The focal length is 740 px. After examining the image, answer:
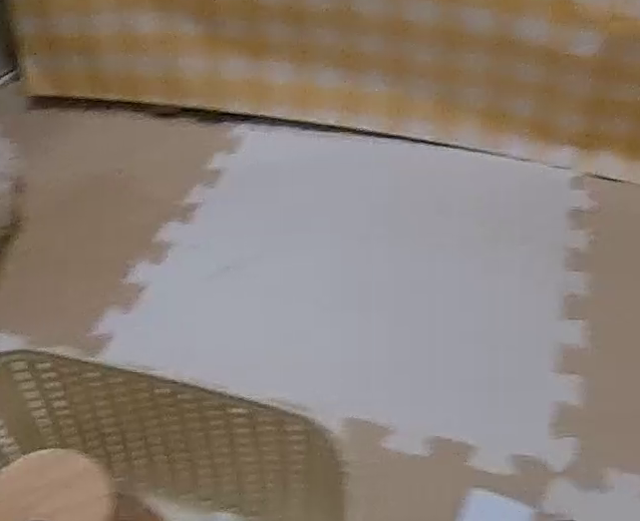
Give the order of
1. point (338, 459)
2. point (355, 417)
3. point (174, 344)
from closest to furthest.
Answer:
point (338, 459) → point (355, 417) → point (174, 344)

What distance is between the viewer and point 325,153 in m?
0.600

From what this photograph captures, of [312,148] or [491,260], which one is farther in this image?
[312,148]

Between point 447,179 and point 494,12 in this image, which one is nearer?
point 494,12

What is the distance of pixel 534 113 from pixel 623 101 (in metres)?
0.072

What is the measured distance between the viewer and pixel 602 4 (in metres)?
0.460

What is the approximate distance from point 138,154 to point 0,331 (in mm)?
213

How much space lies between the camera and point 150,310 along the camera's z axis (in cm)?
47.1

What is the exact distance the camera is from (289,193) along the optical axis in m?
0.560

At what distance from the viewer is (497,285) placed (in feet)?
1.573

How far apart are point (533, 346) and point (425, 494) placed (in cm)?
12.7

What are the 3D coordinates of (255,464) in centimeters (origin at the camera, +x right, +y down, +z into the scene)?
(-2.8, 9.0, 31.8)

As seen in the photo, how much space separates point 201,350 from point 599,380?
241mm

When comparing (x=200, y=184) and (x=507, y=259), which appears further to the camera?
(x=200, y=184)

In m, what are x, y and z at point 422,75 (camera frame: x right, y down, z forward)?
(0.079, -0.145, 0.562)

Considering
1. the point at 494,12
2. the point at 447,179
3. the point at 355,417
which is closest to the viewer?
the point at 355,417

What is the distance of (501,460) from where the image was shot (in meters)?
0.377

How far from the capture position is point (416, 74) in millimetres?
564

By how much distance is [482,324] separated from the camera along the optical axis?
45.3 cm

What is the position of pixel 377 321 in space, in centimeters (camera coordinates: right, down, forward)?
(3.6, 3.8, 45.8)

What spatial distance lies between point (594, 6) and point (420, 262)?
0.713 feet

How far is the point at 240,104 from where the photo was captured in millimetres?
631

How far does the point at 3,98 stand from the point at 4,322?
345 millimetres
